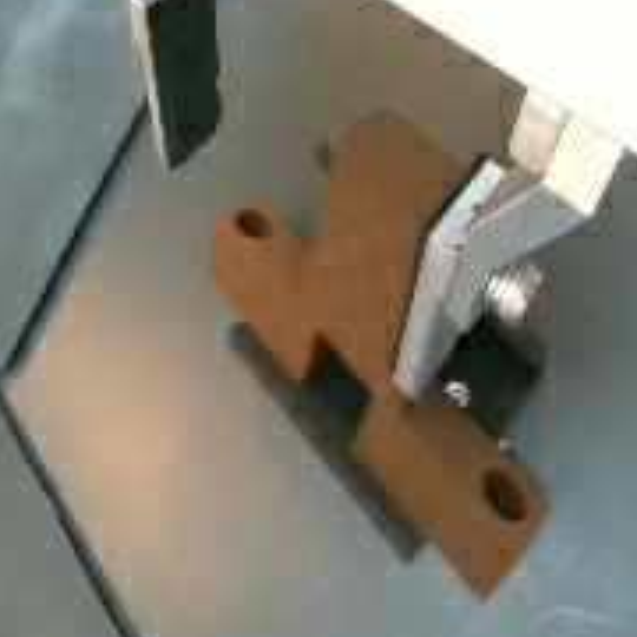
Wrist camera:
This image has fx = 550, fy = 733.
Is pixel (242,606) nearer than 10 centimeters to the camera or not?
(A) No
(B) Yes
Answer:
(A) No
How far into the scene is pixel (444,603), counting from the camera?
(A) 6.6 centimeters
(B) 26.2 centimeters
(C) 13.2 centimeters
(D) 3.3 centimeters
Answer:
(B) 26.2 centimeters
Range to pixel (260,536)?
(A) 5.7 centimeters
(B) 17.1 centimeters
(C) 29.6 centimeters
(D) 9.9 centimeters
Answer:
(C) 29.6 centimeters
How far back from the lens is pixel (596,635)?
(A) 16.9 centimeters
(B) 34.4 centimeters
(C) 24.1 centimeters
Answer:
(C) 24.1 centimeters
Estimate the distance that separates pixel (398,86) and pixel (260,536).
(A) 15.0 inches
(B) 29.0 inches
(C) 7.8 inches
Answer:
(C) 7.8 inches
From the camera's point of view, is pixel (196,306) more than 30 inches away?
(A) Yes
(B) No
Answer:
(B) No
